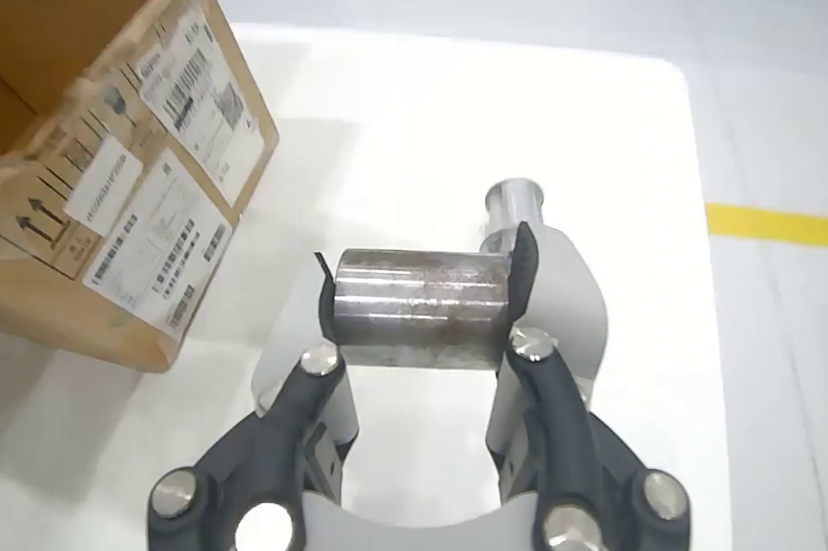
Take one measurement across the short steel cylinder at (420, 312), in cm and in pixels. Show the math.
Actual size ~ 3.2 cm
Edge pixels: (419, 367), (423, 252)
Size in pixels = sqrt((423 - 419)**2 + (367 - 252)**2) = 115 px
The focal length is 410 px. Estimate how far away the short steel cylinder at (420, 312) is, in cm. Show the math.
Distance = focal length * actual size / size in pixels = 410 * 3.2 / 115 = 11.4 cm
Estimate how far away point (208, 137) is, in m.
0.29
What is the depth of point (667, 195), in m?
0.35
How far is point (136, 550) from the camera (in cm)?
23.7
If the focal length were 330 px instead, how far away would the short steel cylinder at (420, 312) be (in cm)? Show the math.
Distance = focal length * actual size / size in pixels = 330 * 3.2 / 115 = 9.2 cm
